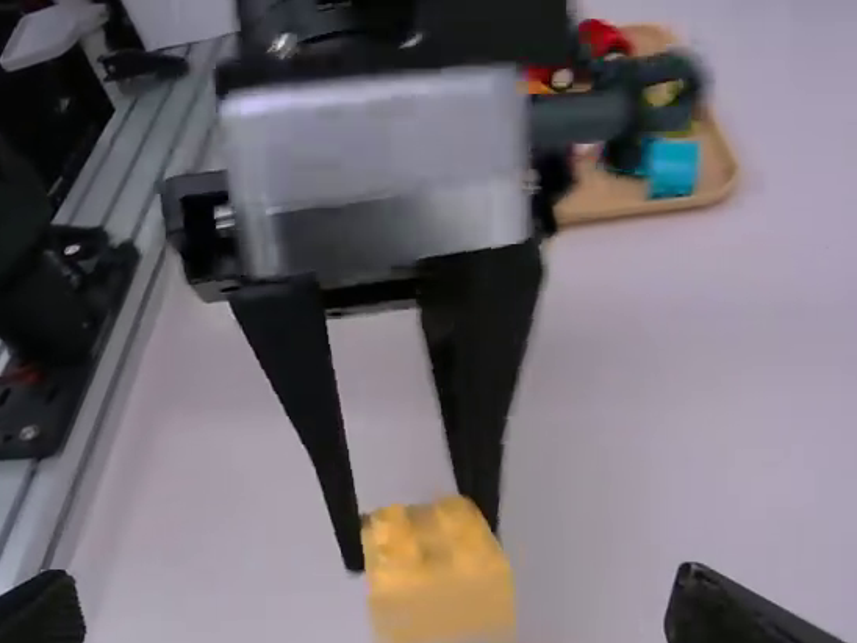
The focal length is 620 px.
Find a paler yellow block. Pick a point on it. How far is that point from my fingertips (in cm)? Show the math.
Where the fingertips would meet: at (372, 601), depth ≈ 9.5 cm
Paler yellow block: at (437, 565), depth ≈ 13.8 cm
Ahead = object depth - fingertip depth = 13.8 - 9.5 = 4.3 cm
Right of the fingertips ≈ 1.5 cm
Down from the fingertips ≈ 0.8 cm
Distance = √(ahead² + right² + down²) = √(4.3² + 1.5² + 0.8²) = 4.6 cm
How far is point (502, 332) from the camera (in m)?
0.148
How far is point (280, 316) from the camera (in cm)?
13.8
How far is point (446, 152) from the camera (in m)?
0.133
